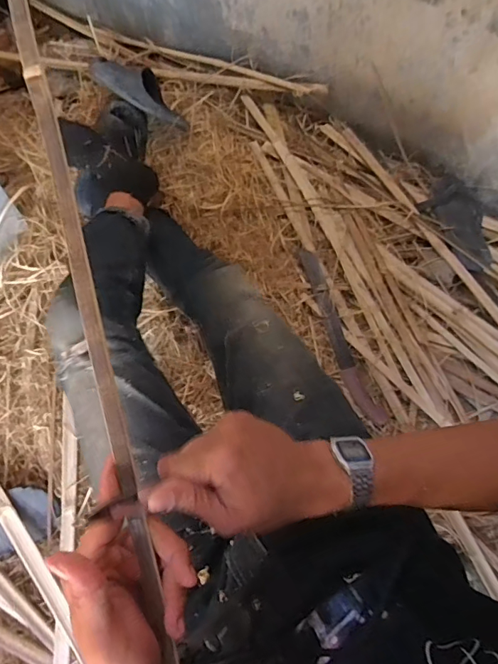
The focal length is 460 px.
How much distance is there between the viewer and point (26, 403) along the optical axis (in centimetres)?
92.2

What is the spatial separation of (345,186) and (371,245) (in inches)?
6.62

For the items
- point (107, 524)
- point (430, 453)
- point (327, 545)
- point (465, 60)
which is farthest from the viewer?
point (465, 60)

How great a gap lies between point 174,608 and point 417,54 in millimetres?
1087

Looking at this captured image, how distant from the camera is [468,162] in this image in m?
1.09

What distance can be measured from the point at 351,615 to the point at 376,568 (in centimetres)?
5.1

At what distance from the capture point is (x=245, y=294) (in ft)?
2.41

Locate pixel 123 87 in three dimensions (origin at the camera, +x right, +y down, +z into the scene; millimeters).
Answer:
(-281, -546, 1029)

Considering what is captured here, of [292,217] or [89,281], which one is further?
[292,217]

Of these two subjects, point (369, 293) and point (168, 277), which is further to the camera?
point (369, 293)

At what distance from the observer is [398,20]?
0.93m

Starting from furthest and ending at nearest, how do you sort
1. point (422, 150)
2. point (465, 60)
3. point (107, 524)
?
point (422, 150)
point (465, 60)
point (107, 524)

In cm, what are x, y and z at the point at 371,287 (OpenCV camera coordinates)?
(26.9, -9.8, 101.3)

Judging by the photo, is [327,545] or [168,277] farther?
[168,277]

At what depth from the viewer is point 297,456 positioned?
36.4 centimetres

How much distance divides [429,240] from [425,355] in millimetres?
270

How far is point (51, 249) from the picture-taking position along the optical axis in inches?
39.09

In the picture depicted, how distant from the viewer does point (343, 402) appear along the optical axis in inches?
25.54

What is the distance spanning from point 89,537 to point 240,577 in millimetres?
231

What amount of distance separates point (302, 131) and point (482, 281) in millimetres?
562

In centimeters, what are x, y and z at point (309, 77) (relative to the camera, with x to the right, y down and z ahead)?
(14.9, -62.6, 113.0)

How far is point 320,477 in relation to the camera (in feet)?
1.19

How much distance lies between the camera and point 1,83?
128.9 centimetres
